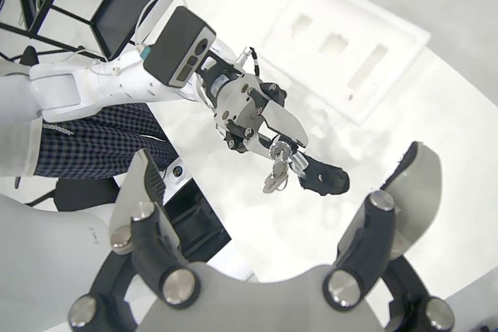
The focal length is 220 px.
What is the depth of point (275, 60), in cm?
49.3
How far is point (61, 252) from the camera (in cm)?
34.7
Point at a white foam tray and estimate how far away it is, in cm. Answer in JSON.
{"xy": [346, 49], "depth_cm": 44.3}
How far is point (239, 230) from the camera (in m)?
0.540
